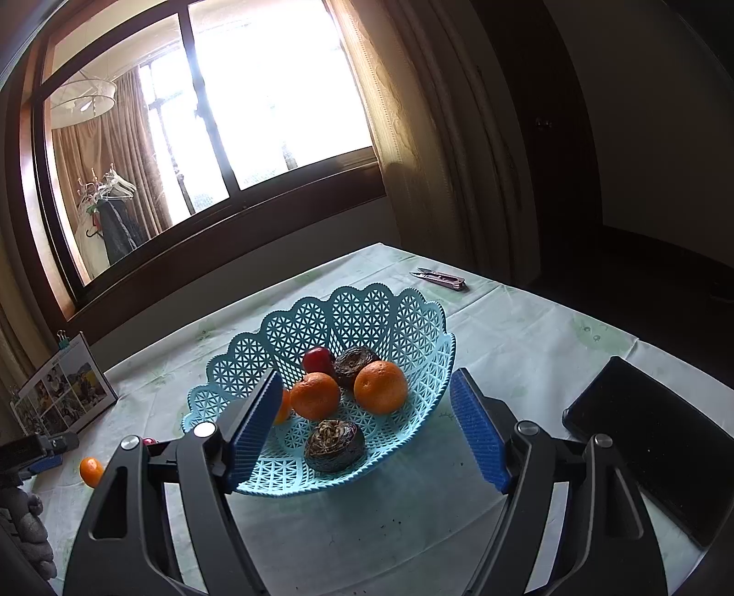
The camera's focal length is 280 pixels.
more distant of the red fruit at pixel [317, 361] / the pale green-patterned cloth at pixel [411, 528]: red fruit
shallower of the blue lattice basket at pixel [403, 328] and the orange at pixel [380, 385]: orange
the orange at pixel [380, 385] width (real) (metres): 0.037
